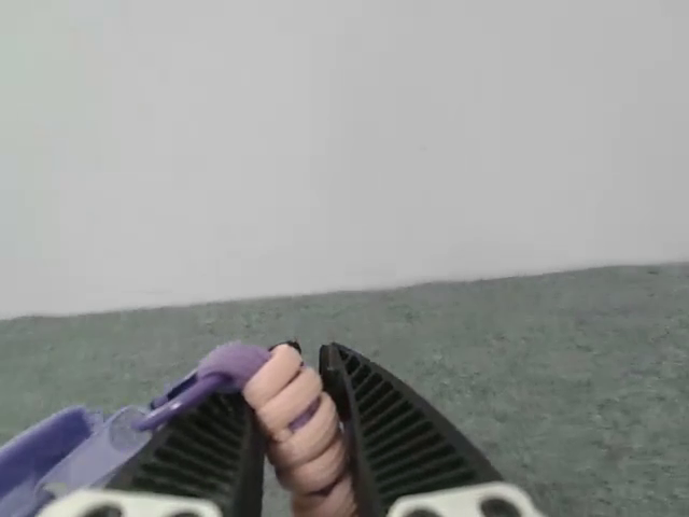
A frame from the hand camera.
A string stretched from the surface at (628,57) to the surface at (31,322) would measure 60.7 centimeters.
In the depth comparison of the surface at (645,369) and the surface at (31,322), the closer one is the surface at (645,369).
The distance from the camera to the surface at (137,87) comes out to 39.3 centimeters.
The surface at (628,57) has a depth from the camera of 40.9 centimeters.
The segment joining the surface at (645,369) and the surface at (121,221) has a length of 45.9 centimeters.
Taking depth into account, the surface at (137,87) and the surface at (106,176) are 8.4 centimeters apart.
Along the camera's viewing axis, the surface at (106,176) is 42.4 centimeters out.
